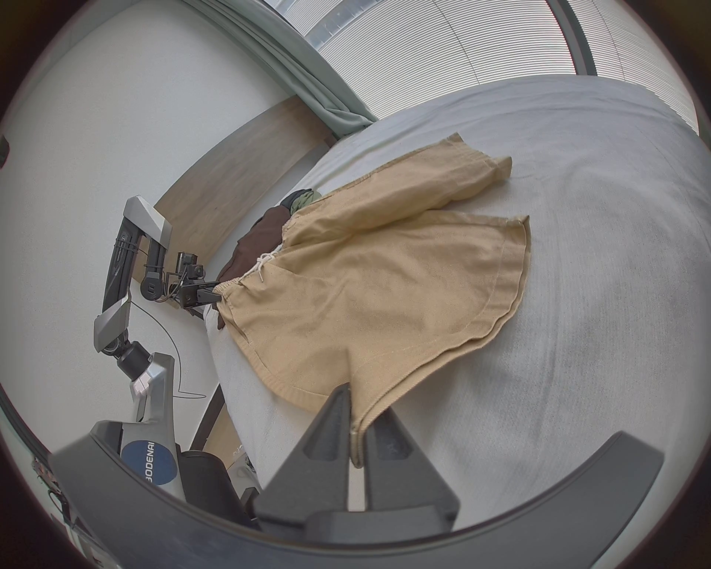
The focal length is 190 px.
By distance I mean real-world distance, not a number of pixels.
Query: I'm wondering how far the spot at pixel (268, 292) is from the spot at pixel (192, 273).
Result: 22.9 cm.
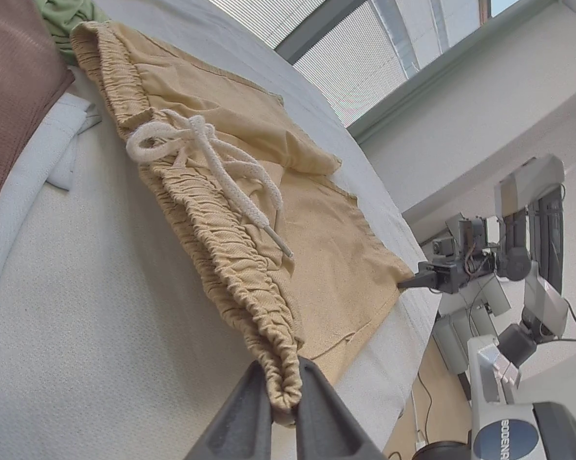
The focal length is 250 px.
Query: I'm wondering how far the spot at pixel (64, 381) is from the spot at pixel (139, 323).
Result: 5.0 cm.
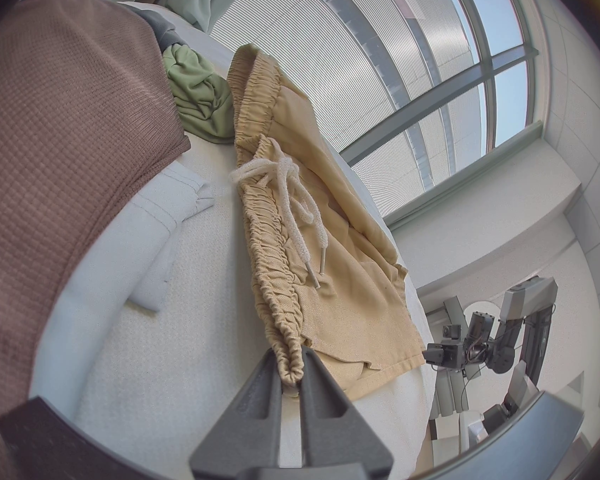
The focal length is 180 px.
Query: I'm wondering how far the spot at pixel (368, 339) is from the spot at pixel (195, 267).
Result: 16.9 cm.
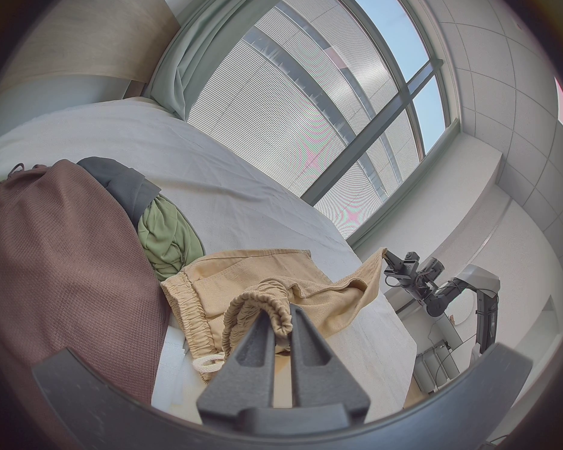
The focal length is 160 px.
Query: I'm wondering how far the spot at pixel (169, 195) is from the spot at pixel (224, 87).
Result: 96.5 cm.
